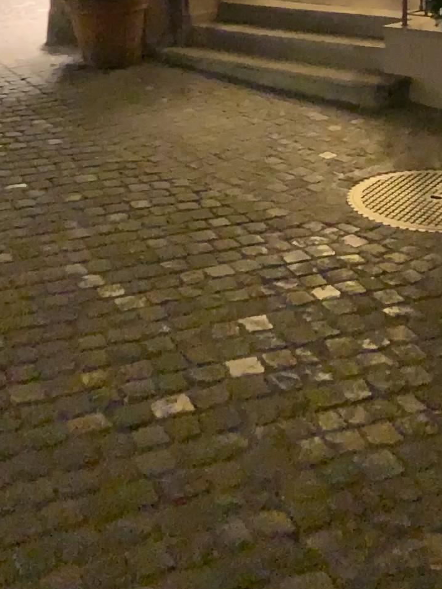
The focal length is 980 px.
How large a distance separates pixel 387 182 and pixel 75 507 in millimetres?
2336

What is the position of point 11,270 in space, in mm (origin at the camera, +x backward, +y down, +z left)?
(-3406, -85, 714)

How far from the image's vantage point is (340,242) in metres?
3.58

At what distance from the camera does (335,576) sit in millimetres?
2038

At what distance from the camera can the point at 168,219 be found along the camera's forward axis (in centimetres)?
381

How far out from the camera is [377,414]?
101 inches

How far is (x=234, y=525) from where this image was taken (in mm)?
2192

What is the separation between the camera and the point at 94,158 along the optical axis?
4508mm

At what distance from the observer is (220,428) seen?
2.53 metres

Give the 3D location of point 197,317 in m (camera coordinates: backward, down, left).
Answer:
(-3.07, 0.07, 0.07)

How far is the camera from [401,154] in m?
4.50

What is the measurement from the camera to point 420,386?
2680 millimetres

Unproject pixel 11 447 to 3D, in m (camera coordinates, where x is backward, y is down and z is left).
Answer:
(-2.48, 0.36, 0.51)
